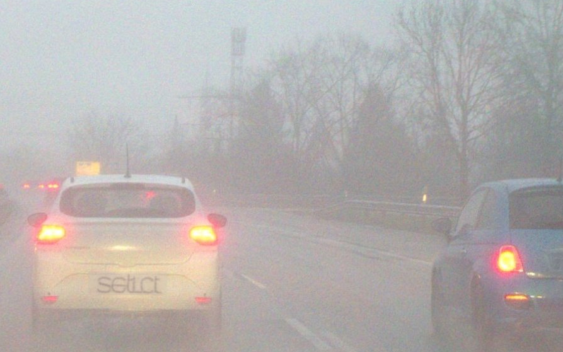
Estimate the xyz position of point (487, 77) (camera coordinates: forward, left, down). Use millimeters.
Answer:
(17603, -1665, -786)

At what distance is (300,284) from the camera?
18.1 m

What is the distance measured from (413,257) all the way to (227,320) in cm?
174

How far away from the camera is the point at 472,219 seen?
1758 centimetres

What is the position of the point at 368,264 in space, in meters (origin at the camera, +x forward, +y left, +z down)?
(17.60, -0.71, 0.71)

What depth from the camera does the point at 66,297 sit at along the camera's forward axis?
18082mm

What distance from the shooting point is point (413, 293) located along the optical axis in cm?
1747

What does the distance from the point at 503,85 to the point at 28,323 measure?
14.4ft

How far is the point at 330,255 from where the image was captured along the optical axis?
18290 millimetres

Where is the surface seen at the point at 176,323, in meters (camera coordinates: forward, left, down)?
(18.08, 0.88, 1.23)

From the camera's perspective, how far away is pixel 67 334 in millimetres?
18006

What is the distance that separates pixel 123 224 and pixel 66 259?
566 millimetres

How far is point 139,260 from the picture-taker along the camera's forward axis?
18.1 metres

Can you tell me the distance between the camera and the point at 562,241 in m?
17.5

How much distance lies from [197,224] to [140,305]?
0.83 meters

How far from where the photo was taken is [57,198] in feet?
59.1

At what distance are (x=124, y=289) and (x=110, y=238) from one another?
1.44 feet

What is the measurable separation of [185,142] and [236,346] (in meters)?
1.75
